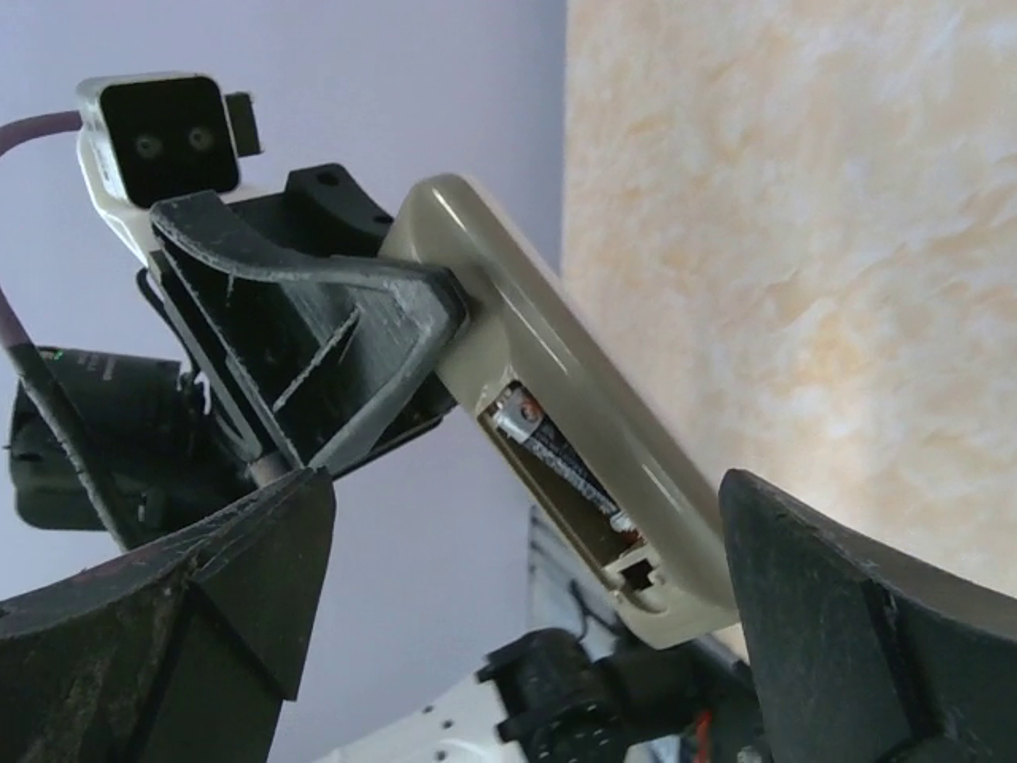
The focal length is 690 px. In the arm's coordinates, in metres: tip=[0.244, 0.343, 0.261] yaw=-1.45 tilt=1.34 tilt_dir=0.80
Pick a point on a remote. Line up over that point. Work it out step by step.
Remote: at (568, 431)
Going straight down, the gripper lands at: (631, 475)
Error right in the image: about -0.010 m
Error up in the image: about 0.009 m
Image right, in the arm's axes = (cos(yaw), sin(yaw)) = (cos(-1.45), sin(-1.45)) = (0.121, -0.993)
Image up, in the arm's axes = (-sin(yaw), cos(yaw)) = (0.993, 0.121)
Move = error right * image right + error up * image up = -0.010 * (0.121, -0.993) + 0.009 * (0.993, 0.121) = (0.008, 0.011) m
Target = tip + move = (0.244, 0.343) + (0.008, 0.011) = (0.252, 0.354) m
Length of the move = sqrt(0.008^2 + 0.011^2) = 0.014 m
Lined up already (within 0.02 m)? 0.014 < 0.02, so yes
